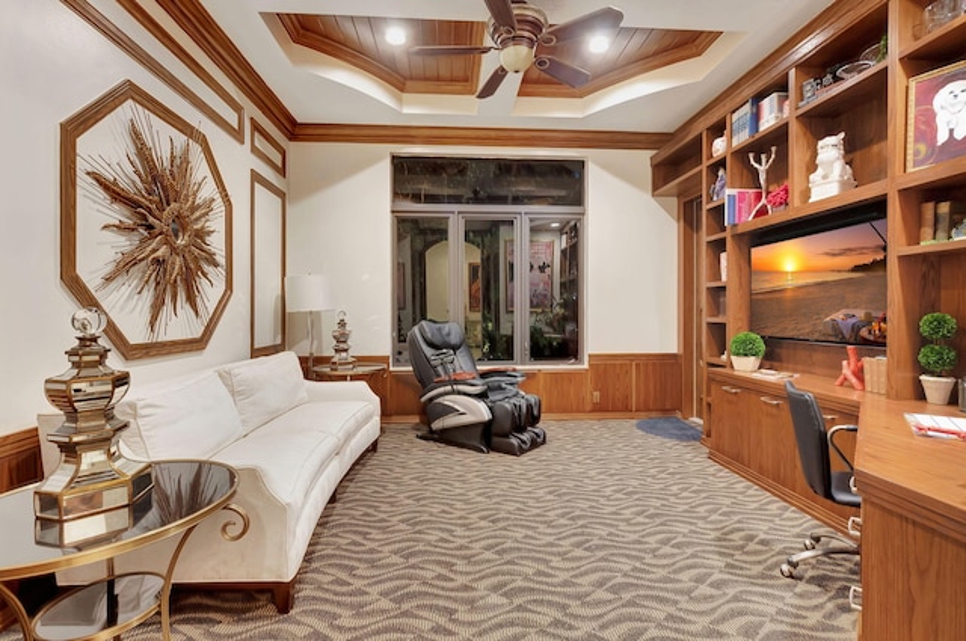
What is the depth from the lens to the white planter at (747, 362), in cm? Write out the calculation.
Opposite edges: (730, 362), (760, 363)
Real span across the line of sight ≈ 22.3 cm
Apparent span = √((760 - 730)² + (363 - 362)²) = 30 px
Focal length ≈ 480 px
Depth = focal length · real span / apparent span = 480 · 22.3 / 30 = 356.8 cm
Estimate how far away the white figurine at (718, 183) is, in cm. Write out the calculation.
Opposite edges: (721, 167), (716, 200)
Real span across the line of sight ≈ 28.6 cm
Apparent span = √((721 - 716)² + (200 - 167)²) = 33 px
Depth = focal length · real span / apparent span = 480 · 28.6 / 33 = 416.0 cm
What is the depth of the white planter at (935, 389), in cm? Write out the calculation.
Opposite edges: (918, 379), (955, 379)
Real span across the line of sight ≈ 18.0 cm
Apparent span = 955 - 918 = 37 px
Depth = focal length · real span / apparent span = 480 · 18.0 / 37 = 233.5 cm
